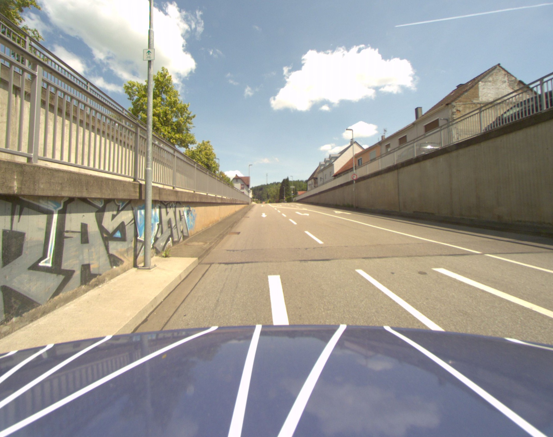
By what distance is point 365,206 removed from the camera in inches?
973

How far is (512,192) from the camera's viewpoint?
10541 mm

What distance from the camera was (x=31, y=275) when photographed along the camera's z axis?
2704 mm

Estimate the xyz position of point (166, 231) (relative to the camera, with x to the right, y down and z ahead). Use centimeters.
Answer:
(-309, 36, 678)

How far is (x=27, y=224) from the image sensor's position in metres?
2.66

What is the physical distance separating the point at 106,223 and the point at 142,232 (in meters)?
1.31

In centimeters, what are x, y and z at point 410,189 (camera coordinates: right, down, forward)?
(884, -203, 1727)

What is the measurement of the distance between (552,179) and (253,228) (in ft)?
38.9

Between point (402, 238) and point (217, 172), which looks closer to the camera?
point (402, 238)

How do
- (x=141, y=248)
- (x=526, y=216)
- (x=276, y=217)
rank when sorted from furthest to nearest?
1. (x=276, y=217)
2. (x=526, y=216)
3. (x=141, y=248)

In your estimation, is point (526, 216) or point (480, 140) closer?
point (526, 216)

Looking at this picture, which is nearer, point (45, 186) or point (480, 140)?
point (45, 186)

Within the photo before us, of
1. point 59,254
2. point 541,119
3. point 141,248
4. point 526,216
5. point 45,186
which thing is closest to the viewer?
point 45,186

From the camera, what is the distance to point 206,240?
9261mm

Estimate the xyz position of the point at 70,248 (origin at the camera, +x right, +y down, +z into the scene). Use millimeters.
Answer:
(-2882, 411, 3318)

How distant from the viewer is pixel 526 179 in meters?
10.0

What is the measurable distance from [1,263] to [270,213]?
22945mm

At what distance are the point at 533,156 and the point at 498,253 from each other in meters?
5.44

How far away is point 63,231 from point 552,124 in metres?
14.0

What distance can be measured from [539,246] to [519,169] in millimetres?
4046

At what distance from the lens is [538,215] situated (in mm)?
9716

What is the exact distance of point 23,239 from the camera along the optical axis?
8.60 feet

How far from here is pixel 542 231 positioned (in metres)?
9.35
